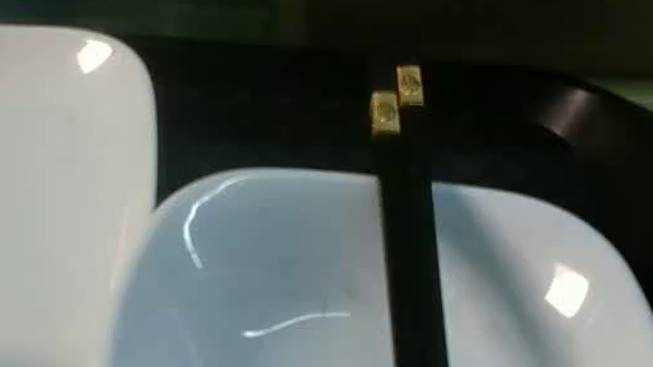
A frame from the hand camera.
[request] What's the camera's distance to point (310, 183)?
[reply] 30.4 centimetres
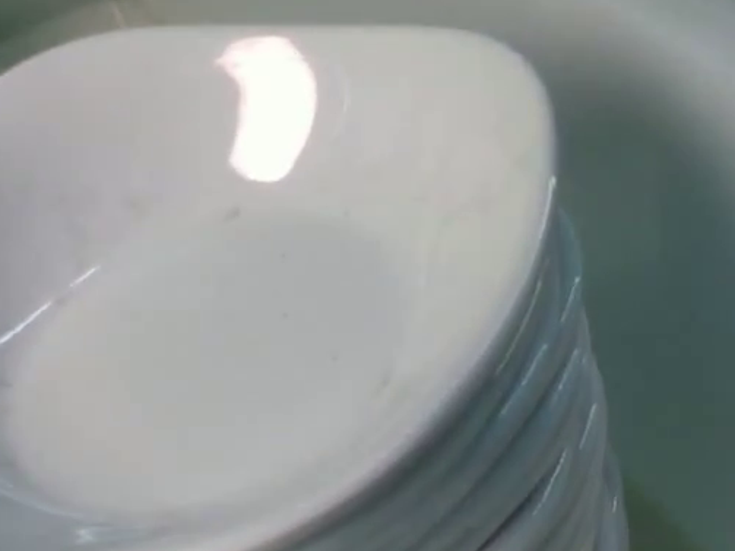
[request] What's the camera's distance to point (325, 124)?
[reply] 24.6 centimetres
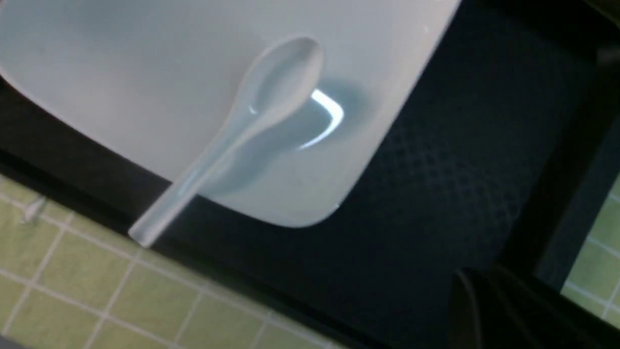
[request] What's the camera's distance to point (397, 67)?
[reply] 31.8 centimetres
